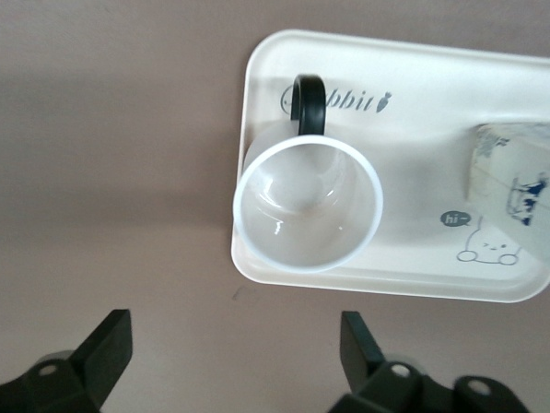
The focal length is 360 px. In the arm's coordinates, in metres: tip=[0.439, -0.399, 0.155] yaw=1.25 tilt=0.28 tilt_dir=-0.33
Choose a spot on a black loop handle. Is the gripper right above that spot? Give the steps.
Black loop handle: at (309, 106)
Going straight down, the gripper lands at: (242, 248)
Offset right in the picture ≈ 0.043 m
Offset up in the picture ≈ 0.089 m
Picture right, in the arm's axes = (cos(yaw), sin(yaw)) = (cos(1.25), sin(1.25)) = (0.315, 0.949)
Picture up, in the arm's axes = (-sin(yaw), cos(yaw)) = (-0.949, 0.315)
Move = offset right * picture right + offset up * picture up = 0.043 * (0.315, 0.949) + 0.089 * (-0.949, 0.315) = (-0.071, 0.069) m
Target = tip + move = (0.439, -0.399) + (-0.071, 0.069) = (0.368, -0.330) m
Distance to move = sqrt((-0.071)^2 + 0.069^2) = 0.099 m
Lined up (within 0.02 m)? 0.099 >= 0.02, so no
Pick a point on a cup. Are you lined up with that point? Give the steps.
Cup: at (307, 201)
Going straight down, the gripper lands at: (242, 248)
Offset right in the picture ≈ 0.053 m
Offset up in the picture ≈ -0.002 m
Picture right, in the arm's axes = (cos(yaw), sin(yaw)) = (cos(1.25), sin(1.25)) = (0.315, 0.949)
Picture up, in the arm's axes = (-sin(yaw), cos(yaw)) = (-0.949, 0.315)
Move = offset right * picture right + offset up * picture up = 0.053 * (0.315, 0.949) + (-0.002) * (-0.949, 0.315) = (0.019, 0.050) m
Target = tip + move = (0.439, -0.399) + (0.019, 0.050) = (0.458, -0.349) m
Distance to move = sqrt(0.019^2 + 0.050^2) = 0.053 m
Lined up (within 0.02 m)? 0.053 >= 0.02, so no
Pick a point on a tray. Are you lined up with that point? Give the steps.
Tray: at (407, 103)
Going straight down, the gripper lands at: (242, 248)
Offset right in the picture ≈ 0.132 m
Offset up in the picture ≈ 0.081 m
Picture right, in the arm's axes = (cos(yaw), sin(yaw)) = (cos(1.25), sin(1.25)) = (0.315, 0.949)
Picture up, in the arm's axes = (-sin(yaw), cos(yaw)) = (-0.949, 0.315)
Move = offset right * picture right + offset up * picture up = 0.132 * (0.315, 0.949) + 0.081 * (-0.949, 0.315) = (-0.035, 0.151) m
Target = tip + move = (0.439, -0.399) + (-0.035, 0.151) = (0.404, -0.248) m
Distance to move = sqrt((-0.035)^2 + 0.151^2) = 0.155 m
Lined up (within 0.02 m)? 0.155 >= 0.02, so no
